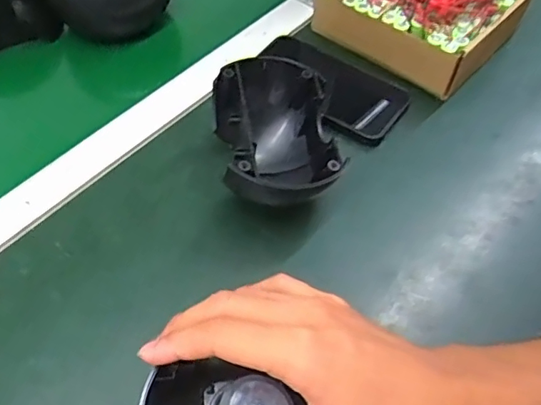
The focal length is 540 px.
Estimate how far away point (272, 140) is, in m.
0.404
